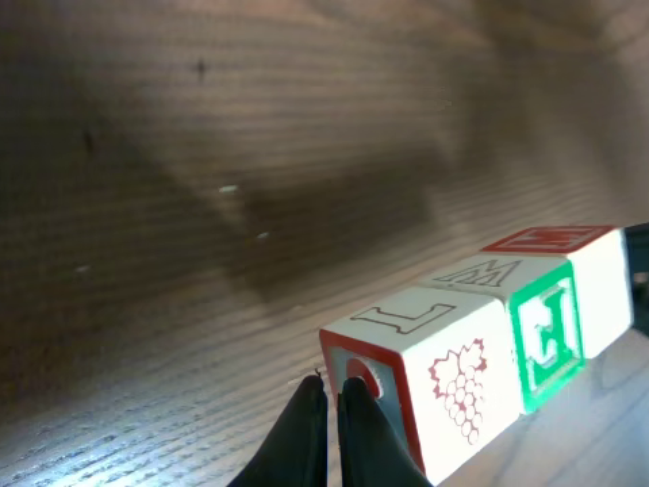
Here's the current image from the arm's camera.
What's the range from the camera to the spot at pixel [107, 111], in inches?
It's roughly 4.5 inches from the lens.
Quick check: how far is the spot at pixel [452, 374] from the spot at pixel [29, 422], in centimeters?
~9.6 centimeters
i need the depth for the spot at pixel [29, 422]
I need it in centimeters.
The depth is 10.2 centimeters.
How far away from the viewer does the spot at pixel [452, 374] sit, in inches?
I'd say 3.4 inches.
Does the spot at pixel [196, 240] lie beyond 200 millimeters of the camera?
no
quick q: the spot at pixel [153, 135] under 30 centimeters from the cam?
yes
